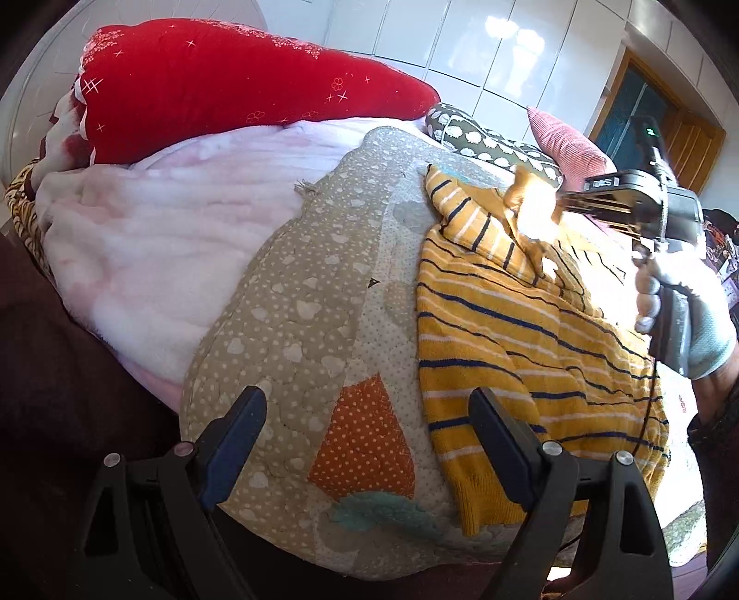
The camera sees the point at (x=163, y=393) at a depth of 158 millimetres.
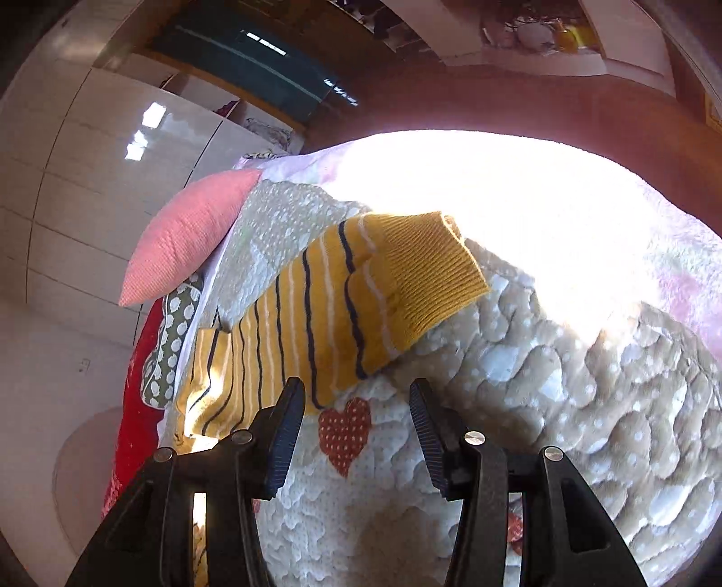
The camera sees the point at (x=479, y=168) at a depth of 143 millimetres.
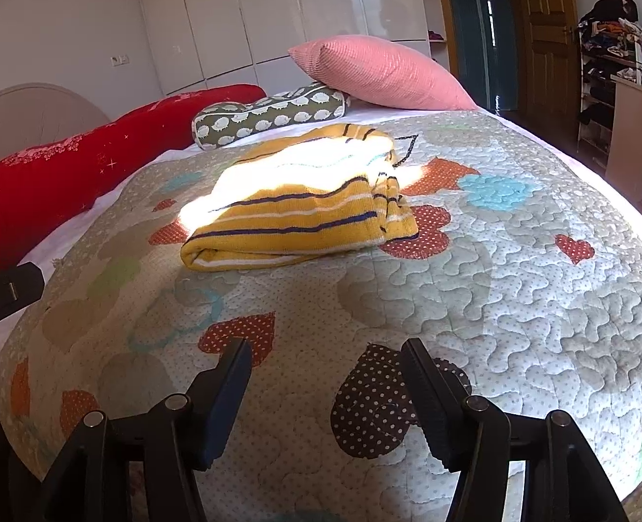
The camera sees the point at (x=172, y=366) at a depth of 191 millimetres.
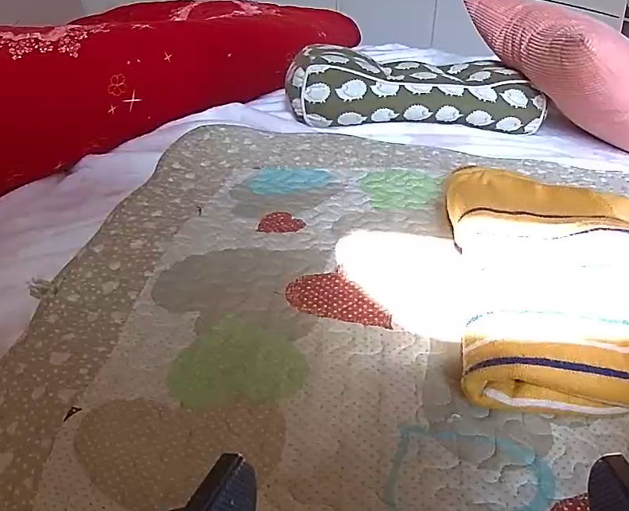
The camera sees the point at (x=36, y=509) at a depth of 215 millimetres.
